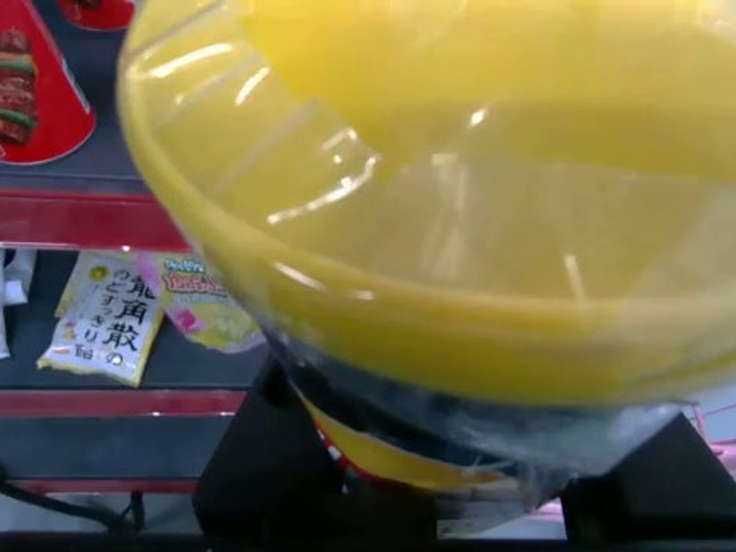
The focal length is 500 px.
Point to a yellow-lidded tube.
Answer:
(492, 230)

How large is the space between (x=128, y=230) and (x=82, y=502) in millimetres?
969

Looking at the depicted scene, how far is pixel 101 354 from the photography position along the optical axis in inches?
27.06

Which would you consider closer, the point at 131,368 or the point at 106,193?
the point at 106,193

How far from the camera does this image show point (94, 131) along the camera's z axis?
0.341 m

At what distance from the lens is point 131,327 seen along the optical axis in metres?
0.705

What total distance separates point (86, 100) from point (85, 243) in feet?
0.297

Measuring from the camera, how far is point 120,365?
68.6 cm

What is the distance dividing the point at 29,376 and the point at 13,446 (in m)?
0.466

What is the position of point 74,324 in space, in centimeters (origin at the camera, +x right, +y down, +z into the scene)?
(-38.8, 6.4, 69.9)

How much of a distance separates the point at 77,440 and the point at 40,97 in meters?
0.944

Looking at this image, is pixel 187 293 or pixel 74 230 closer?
pixel 74 230

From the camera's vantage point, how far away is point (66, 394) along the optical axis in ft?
2.268

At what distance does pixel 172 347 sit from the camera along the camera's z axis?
0.716 m

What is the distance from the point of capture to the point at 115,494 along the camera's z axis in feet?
3.484

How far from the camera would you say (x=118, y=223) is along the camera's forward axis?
335 millimetres

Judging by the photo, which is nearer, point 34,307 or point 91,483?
point 34,307

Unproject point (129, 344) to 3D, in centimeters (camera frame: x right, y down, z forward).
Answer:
(-31.6, 9.1, 69.6)
